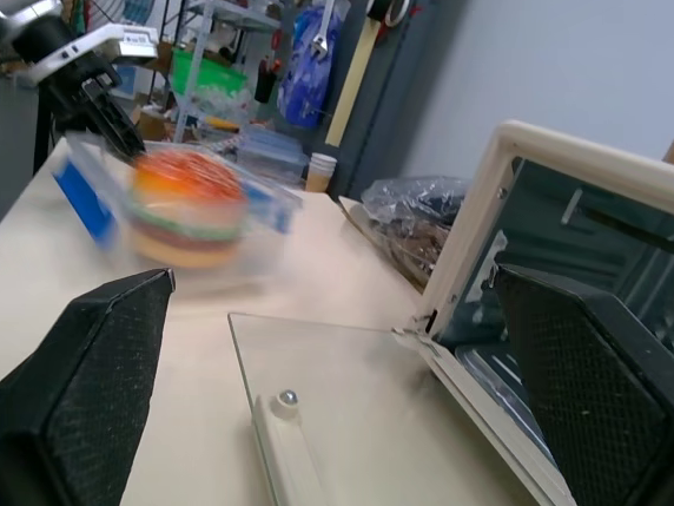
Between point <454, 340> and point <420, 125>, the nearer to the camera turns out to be point <454, 340>.
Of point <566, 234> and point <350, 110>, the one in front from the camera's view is point <566, 234>.
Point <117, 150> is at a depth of 0.40 m.
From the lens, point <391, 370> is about 0.35 m away.
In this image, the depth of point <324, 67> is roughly 1.07 m.
